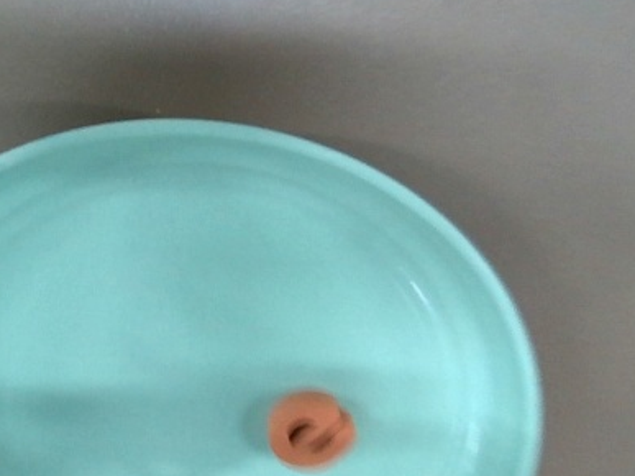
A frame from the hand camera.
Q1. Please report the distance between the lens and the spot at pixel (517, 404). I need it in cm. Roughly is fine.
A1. Measured from the camera, the spot at pixel (517, 404) is 18 cm away.

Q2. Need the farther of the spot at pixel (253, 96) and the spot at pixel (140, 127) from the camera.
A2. Checking the spot at pixel (253, 96) against the spot at pixel (140, 127), the farther from the camera turns out to be the spot at pixel (253, 96).

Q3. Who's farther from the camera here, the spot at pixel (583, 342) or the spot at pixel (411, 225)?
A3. Given the spot at pixel (583, 342) and the spot at pixel (411, 225), the farther one from the lens is the spot at pixel (583, 342).

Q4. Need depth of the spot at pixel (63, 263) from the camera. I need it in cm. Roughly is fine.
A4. The spot at pixel (63, 263) appears at a camera distance of 17 cm.

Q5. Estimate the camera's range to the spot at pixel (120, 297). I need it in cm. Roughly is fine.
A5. Looking through the camera, the spot at pixel (120, 297) is about 17 cm away.

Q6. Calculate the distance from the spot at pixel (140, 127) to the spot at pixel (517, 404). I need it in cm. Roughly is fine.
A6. The direct distance between the spot at pixel (140, 127) and the spot at pixel (517, 404) works out to 13 cm.

